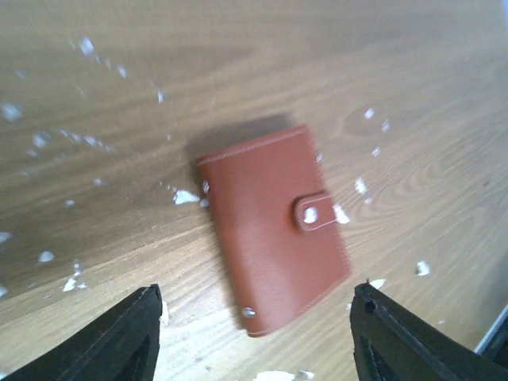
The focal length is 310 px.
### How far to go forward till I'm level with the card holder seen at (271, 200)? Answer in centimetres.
8.5 centimeters

